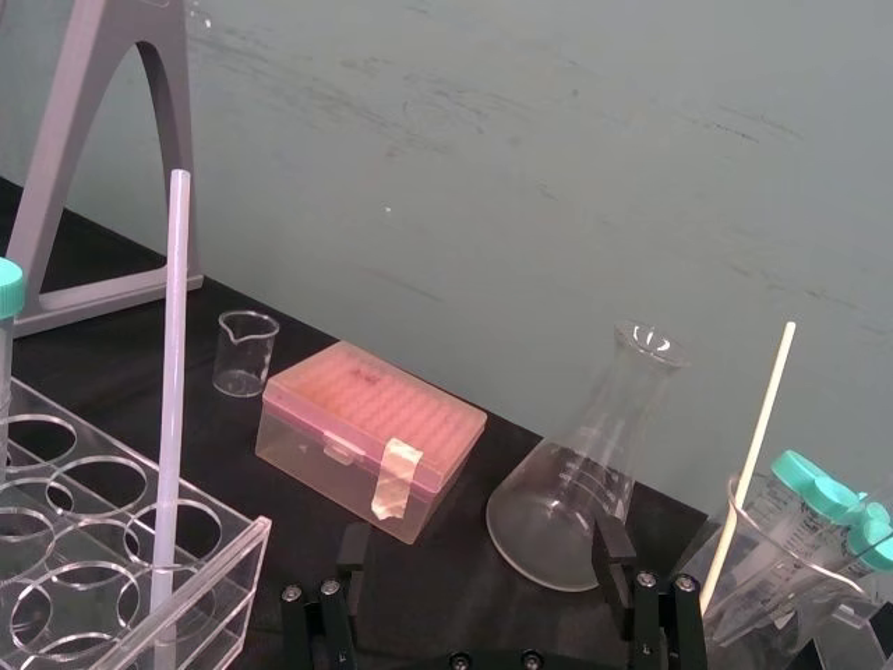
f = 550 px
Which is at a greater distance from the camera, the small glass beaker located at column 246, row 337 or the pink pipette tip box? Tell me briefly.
The small glass beaker, I'd say.
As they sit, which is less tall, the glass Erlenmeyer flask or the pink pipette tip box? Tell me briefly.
The pink pipette tip box is less tall.
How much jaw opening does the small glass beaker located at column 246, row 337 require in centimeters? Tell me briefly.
Close to 3.3 centimetres.
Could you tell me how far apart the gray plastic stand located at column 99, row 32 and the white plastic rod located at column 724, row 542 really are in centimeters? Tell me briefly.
I'd say 44.8 centimetres.
